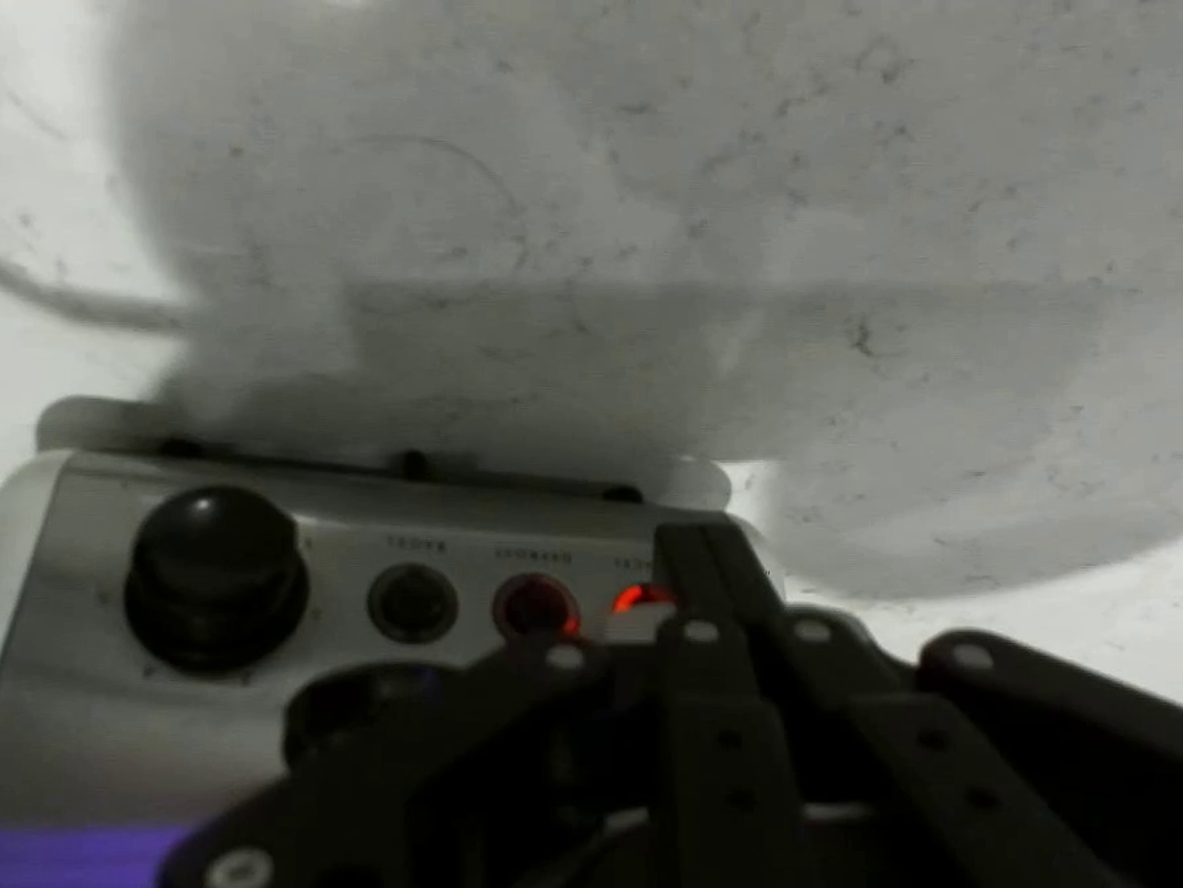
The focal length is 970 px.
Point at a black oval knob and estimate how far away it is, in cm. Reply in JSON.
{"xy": [217, 581], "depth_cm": 15.1}
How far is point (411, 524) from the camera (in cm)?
18.4
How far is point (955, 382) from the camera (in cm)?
20.5
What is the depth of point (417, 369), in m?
0.20
